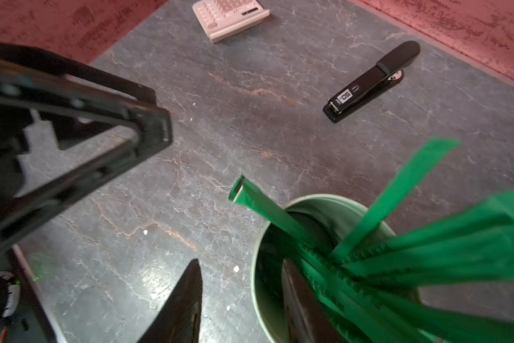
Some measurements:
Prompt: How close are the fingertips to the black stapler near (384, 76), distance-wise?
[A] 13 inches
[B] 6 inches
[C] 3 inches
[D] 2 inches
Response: [A] 13 inches

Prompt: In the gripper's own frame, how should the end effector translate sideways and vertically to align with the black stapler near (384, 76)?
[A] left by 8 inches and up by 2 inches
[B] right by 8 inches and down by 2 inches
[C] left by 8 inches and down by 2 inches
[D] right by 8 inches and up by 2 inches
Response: [D] right by 8 inches and up by 2 inches

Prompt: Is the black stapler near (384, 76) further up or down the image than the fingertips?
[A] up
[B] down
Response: [A] up

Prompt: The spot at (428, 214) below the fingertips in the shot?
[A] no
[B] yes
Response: [A] no

